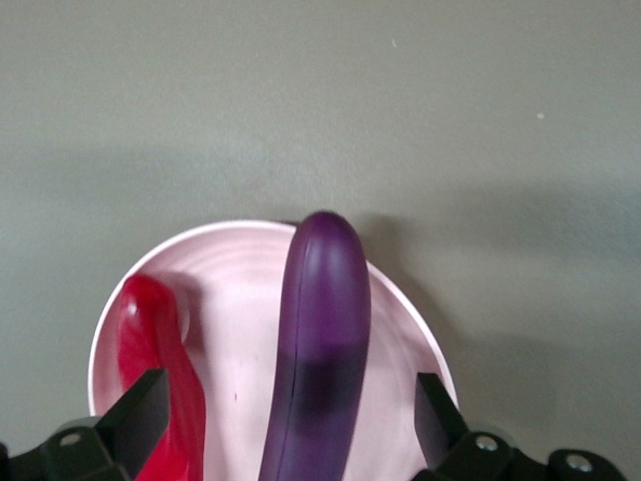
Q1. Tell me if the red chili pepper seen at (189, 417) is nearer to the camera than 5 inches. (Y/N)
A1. N

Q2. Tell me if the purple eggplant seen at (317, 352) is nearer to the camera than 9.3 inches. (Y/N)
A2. Y

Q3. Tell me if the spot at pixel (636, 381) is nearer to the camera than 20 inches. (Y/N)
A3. Y

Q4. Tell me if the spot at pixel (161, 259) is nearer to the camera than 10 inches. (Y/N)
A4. Y

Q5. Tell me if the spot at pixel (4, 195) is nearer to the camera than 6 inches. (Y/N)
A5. N

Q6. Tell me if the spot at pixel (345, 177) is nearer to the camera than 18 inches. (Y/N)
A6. Y

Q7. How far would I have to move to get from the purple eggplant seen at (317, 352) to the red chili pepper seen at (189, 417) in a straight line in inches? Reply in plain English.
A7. Close to 4.1 inches.

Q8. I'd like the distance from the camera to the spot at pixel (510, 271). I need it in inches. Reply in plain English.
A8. About 7.9 inches.

